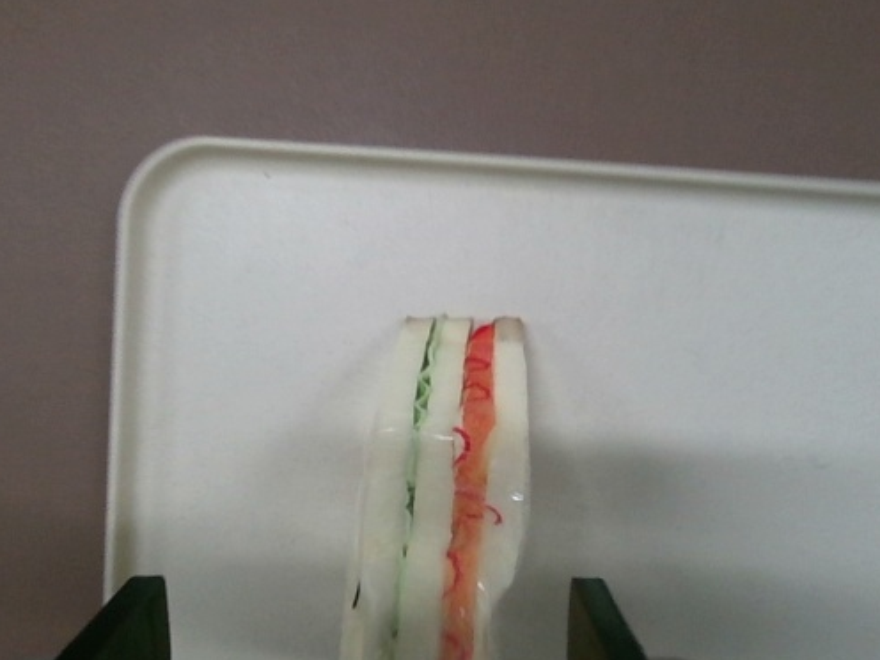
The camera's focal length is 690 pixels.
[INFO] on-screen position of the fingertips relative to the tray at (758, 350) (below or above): Below
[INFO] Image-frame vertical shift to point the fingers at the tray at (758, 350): Up
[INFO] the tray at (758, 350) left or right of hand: Right
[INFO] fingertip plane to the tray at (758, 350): 4.4 inches
